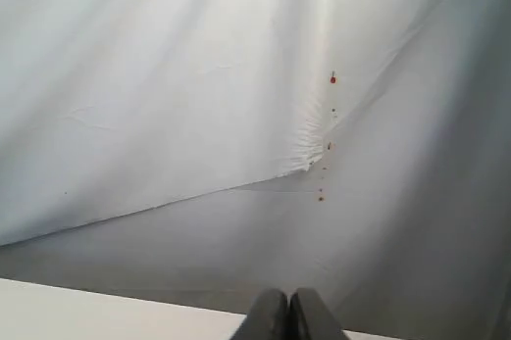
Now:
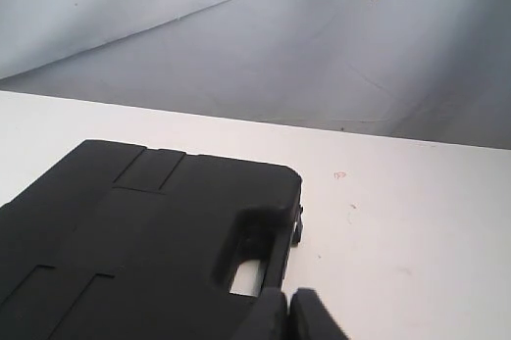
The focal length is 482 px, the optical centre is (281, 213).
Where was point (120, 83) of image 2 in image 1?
[96, 256]
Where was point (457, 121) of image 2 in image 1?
[393, 300]
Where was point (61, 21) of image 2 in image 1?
[51, 204]
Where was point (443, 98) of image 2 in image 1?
[380, 281]
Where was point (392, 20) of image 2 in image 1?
[335, 218]
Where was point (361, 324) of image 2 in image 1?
out of view
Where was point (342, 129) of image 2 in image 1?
hidden
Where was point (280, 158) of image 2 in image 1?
out of view
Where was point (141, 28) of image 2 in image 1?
[122, 213]
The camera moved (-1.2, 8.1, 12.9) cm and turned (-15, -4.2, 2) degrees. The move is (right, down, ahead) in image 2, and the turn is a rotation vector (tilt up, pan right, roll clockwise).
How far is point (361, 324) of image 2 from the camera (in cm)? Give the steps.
In image 1: out of view, so can't triangulate
Depth ≈ 37.8 cm
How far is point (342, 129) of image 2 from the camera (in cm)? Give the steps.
In image 1: hidden, so can't triangulate
Depth ≈ 99.3 cm
